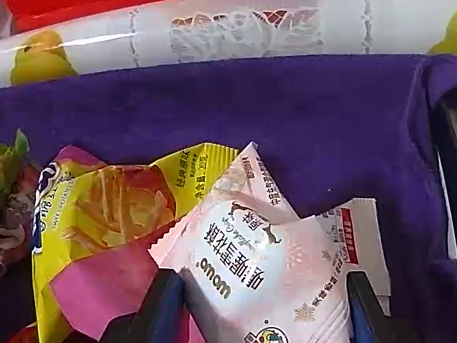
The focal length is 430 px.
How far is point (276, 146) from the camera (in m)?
0.208
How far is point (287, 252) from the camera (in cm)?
10.6
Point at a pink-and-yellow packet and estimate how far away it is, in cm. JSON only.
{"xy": [115, 228], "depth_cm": 13.7}
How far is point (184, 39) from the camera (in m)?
0.211
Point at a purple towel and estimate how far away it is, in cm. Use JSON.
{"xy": [322, 131], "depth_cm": 20.3}
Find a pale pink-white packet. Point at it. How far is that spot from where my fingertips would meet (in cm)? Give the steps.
Where the fingertips would meet: at (265, 290), depth ≈ 12.9 cm
Pale pink-white packet: at (260, 290), depth ≈ 10.3 cm
Ahead = object depth - fingertip depth = 10.3 - 12.9 = -2.6 cm
Right of the fingertips ≈ -0.2 cm
Down from the fingertips ≈ -0.7 cm
Distance = √(ahead² + right² + down²) = √((-2.6)² + (-0.2)² + (-0.7)²) = 2.7 cm
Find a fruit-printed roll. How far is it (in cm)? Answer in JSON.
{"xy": [322, 28], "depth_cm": 20.0}
